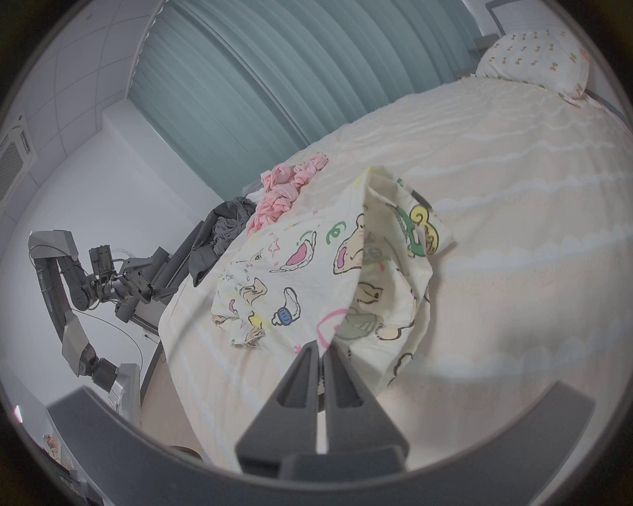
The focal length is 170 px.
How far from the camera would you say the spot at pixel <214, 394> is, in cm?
16.4
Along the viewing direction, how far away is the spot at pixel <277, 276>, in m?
0.146
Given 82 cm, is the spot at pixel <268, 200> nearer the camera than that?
yes
